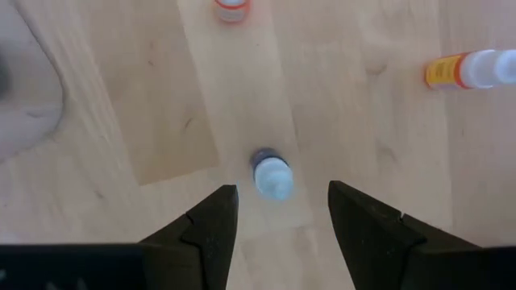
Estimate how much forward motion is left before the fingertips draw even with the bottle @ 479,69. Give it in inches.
1.1 inches or so.

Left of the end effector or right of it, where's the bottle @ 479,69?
My answer: right.

